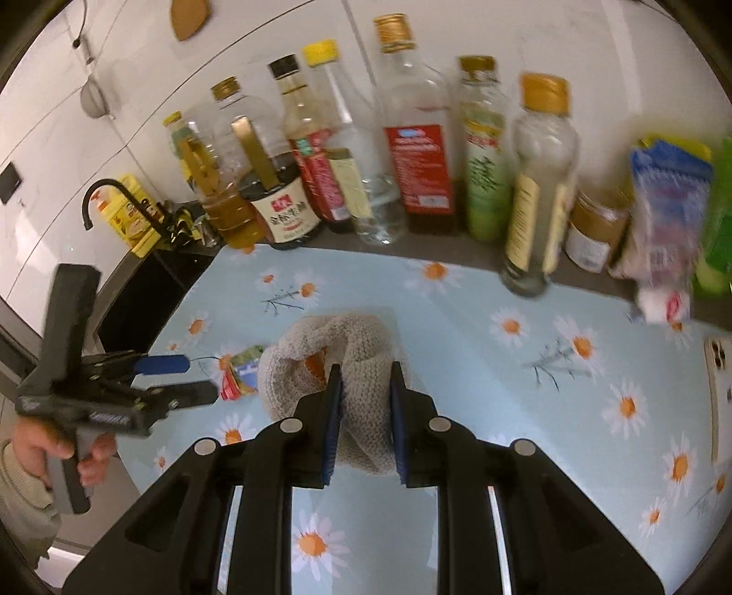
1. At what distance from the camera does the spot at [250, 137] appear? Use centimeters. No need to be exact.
26 centimeters
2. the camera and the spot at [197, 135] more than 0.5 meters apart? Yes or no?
no
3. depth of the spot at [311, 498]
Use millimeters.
191 millimeters
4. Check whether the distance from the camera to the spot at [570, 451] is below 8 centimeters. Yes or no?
no
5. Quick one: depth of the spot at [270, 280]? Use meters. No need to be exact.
0.37 meters
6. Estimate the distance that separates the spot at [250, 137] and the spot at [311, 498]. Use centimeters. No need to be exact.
37 centimeters
